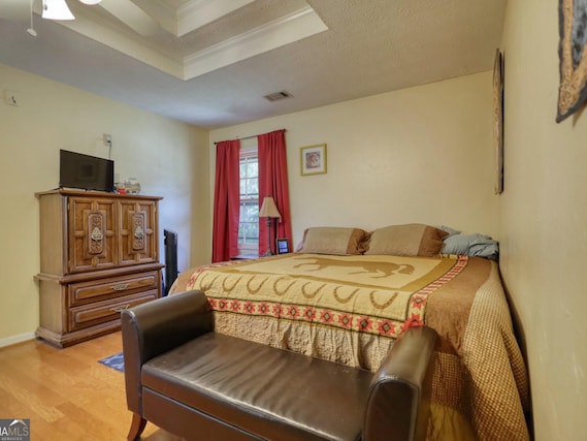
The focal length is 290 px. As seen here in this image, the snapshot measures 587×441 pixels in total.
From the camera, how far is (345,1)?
1.92m

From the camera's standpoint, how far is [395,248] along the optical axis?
2.78 metres

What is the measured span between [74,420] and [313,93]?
336 centimetres

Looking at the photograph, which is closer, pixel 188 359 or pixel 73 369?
pixel 188 359

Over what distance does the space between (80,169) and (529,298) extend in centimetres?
360

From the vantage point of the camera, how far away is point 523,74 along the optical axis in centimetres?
113

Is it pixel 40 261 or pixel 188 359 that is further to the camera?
pixel 40 261

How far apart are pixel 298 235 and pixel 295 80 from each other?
1.88 meters

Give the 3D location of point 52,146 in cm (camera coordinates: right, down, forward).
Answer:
(-239, -74, 293)

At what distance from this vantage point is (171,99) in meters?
3.43

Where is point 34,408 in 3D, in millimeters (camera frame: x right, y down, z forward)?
(-1493, 1083, 1701)

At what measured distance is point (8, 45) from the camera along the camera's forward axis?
235 centimetres

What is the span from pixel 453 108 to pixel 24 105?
4.14 metres

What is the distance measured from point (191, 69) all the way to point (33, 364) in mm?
2823

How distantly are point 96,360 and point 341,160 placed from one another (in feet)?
10.2

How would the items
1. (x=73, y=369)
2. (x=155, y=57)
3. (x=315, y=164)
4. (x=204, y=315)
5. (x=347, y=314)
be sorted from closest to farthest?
(x=347, y=314) < (x=204, y=315) < (x=73, y=369) < (x=155, y=57) < (x=315, y=164)

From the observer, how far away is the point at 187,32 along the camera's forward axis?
2.42 metres

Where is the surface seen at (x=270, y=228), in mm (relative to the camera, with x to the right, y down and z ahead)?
(-307, 112, 4001)

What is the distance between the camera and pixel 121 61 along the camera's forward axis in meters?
2.58

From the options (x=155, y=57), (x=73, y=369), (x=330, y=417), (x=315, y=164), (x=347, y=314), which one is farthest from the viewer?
(x=315, y=164)

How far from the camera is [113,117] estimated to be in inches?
135

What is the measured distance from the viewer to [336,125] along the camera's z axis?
3646 mm

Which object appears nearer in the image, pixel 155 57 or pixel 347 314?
pixel 347 314
